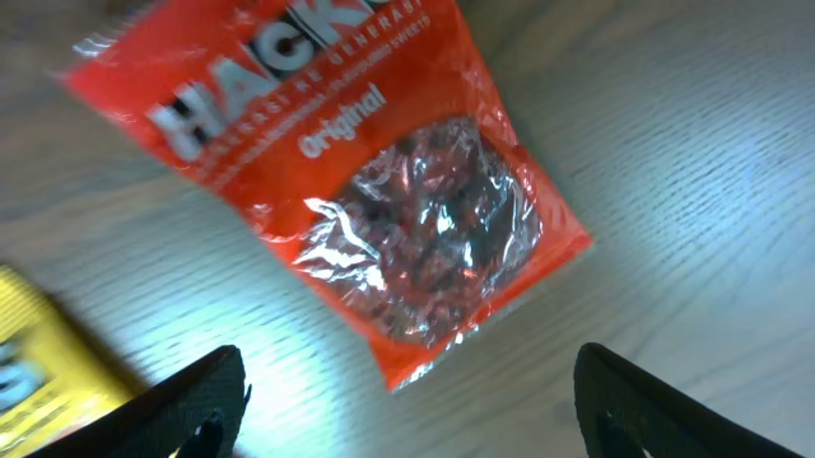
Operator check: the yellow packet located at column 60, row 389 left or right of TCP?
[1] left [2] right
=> [1] left
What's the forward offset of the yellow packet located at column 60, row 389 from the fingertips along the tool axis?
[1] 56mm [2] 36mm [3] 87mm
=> [2] 36mm
